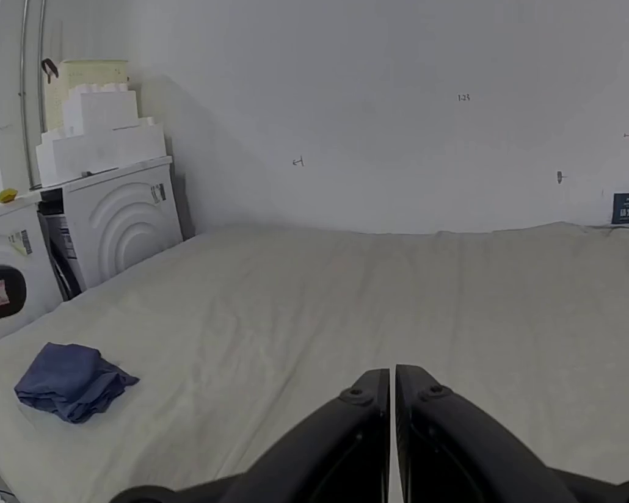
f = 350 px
From where the picture was taken, point (347, 300) is about 2.5 feet away.
Weighing point (303, 144) against point (523, 238) for camera distance, the nearer is point (523, 238).
From the lens, point (254, 112) is about 4.4 feet away.
